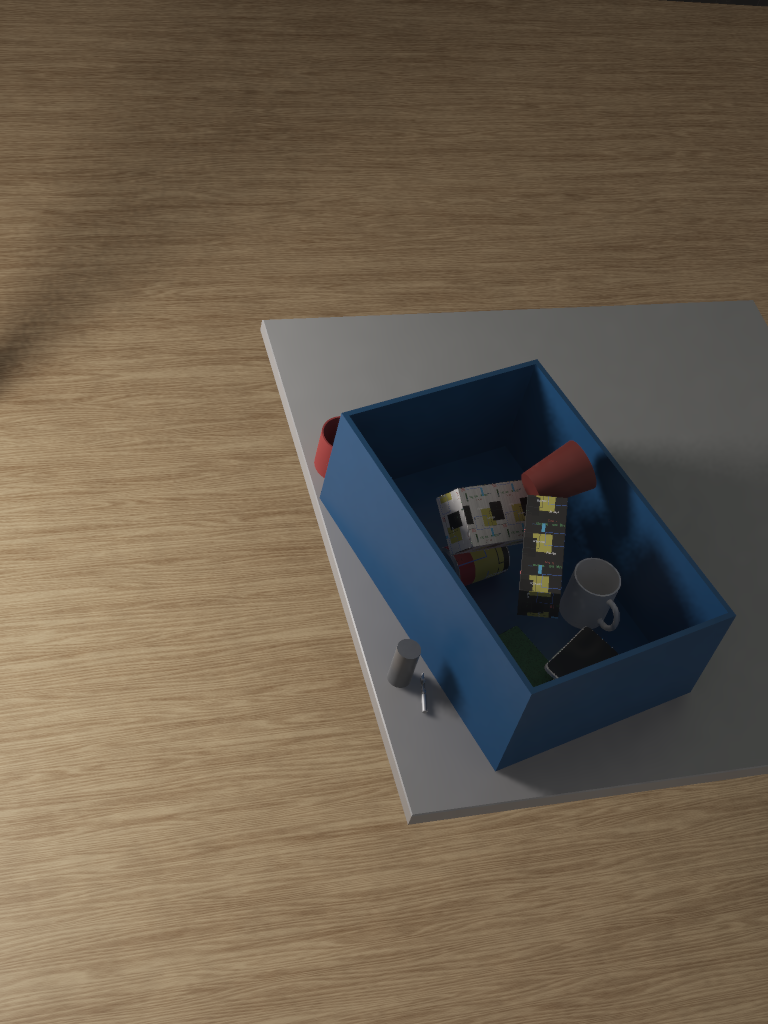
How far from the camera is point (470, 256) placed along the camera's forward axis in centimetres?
467.8

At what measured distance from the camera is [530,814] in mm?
3532

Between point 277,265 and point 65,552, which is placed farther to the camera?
point 277,265

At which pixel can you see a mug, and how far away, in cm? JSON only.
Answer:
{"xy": [591, 595], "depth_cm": 276.7}

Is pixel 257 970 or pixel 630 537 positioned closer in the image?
pixel 630 537

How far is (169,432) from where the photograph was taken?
4029mm

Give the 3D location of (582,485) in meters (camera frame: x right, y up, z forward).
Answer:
(0.331, 0.044, 2.761)

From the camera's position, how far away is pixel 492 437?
3036 mm

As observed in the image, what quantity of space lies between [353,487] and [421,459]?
0.225 m

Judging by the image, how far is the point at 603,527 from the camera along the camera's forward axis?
9.427 feet

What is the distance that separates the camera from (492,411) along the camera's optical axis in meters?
2.967

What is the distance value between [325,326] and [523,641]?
80.0cm

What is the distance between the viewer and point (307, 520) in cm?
393.5

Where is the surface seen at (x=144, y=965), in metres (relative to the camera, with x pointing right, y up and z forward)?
(-0.455, -0.862, 3.148)

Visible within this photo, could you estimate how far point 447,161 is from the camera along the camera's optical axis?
194.44 inches

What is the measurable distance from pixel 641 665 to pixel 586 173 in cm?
276.4

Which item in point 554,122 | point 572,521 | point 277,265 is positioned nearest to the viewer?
point 572,521

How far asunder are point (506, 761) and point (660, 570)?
427mm

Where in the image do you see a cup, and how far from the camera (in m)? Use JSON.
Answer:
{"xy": [561, 473], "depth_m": 2.746}
